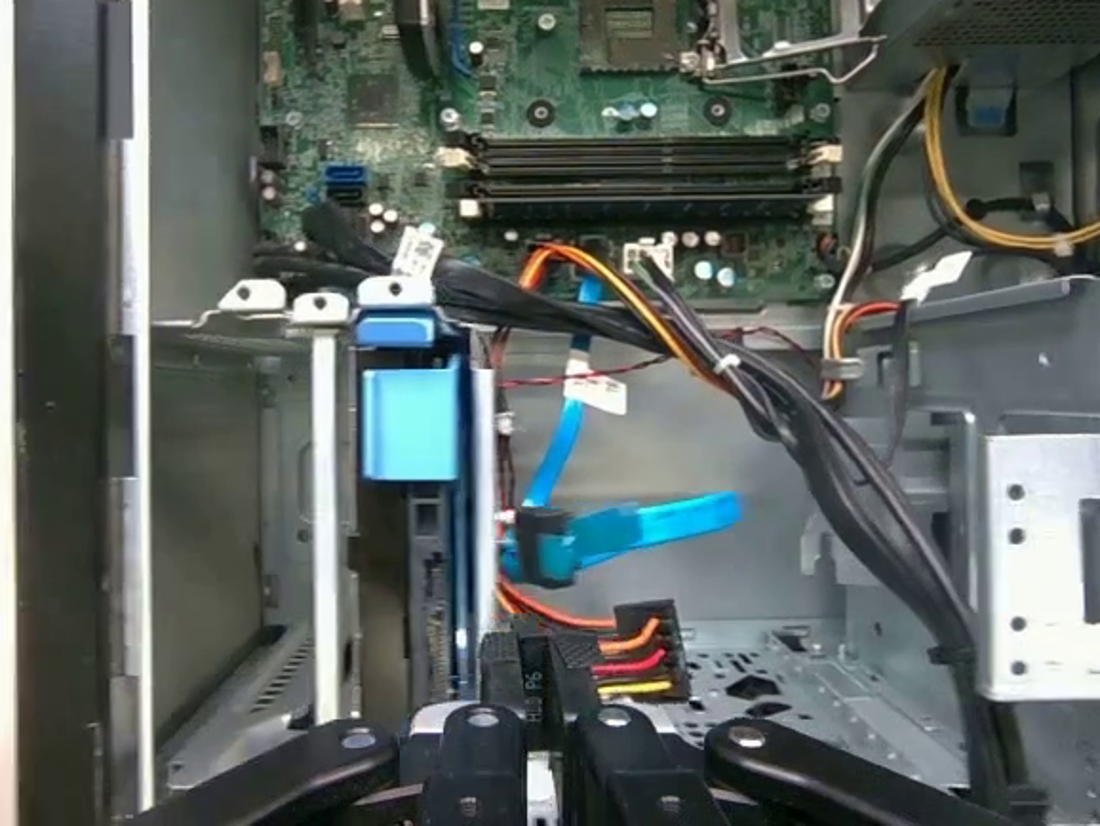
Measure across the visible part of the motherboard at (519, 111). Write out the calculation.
Real span ≈ 24.2 cm
Endpoints: (261, 111), (834, 111)
Span in the image = 834 − 261 = 573 px
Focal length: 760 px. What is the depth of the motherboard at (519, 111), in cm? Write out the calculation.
Distance from the camera = focal length × real span / span in the image = 760 × 24.2 / 573 = 32.1 cm
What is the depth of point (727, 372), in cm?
25.8
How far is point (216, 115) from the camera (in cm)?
26.9
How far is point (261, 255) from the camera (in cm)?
30.0
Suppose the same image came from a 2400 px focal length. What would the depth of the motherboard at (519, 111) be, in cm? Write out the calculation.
Distance from the camera = focal length × real span / span in the image = 2400 × 24.2 / 573 = 101.4 cm
